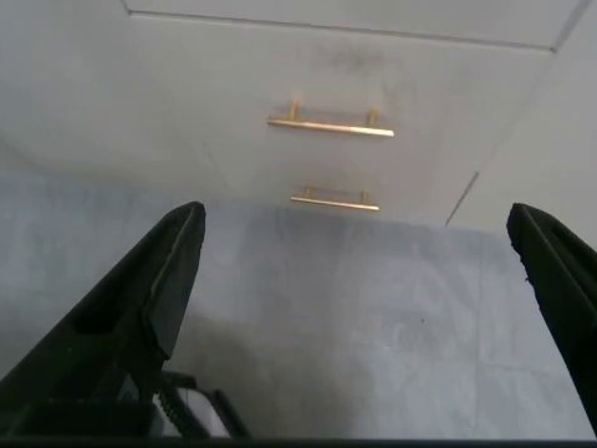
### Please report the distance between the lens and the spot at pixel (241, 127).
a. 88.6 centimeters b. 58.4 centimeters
b

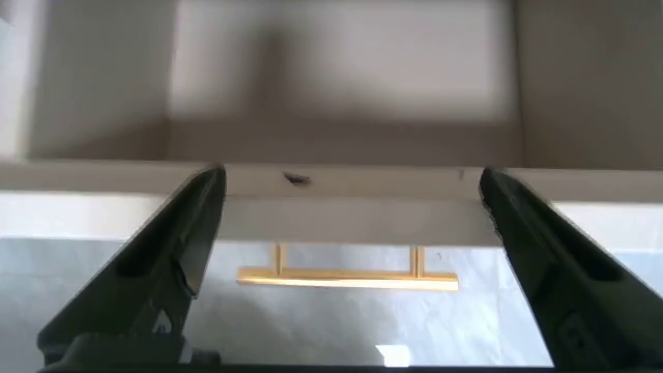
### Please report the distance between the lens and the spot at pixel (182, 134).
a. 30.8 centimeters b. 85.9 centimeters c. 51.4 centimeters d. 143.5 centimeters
a

